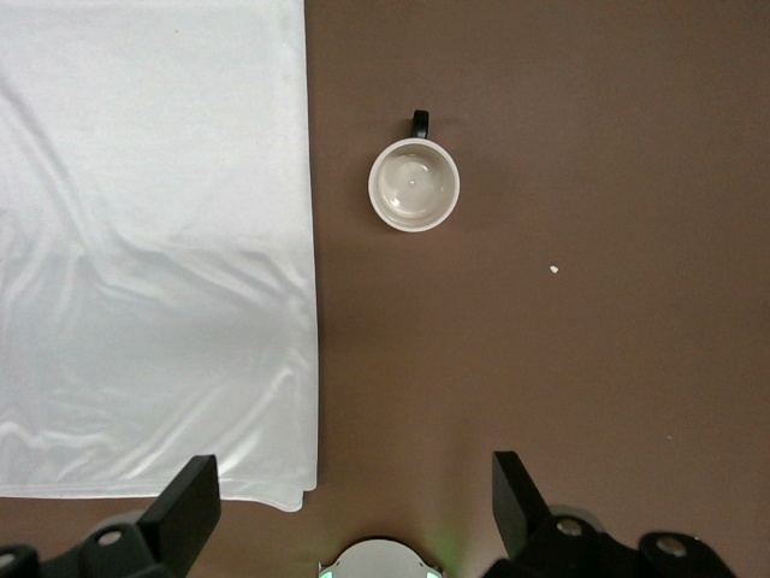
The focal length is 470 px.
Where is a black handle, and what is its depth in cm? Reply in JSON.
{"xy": [421, 117], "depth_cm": 51.8}
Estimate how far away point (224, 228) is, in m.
0.584
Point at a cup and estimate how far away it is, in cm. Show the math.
Location: (413, 177)
Endpoints: (392, 144), (436, 226)
Size in pixels = √((436 − 392)² + (226 − 144)²) = 93 px
Physical size ≈ 10.4 cm
Depth = focal length × physical size / size in pixels = 470 × 10.4 / 93 = 52.6 cm
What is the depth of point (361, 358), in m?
0.621
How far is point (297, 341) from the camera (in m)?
0.615
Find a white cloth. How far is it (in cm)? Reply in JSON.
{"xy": [159, 334], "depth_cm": 62.0}
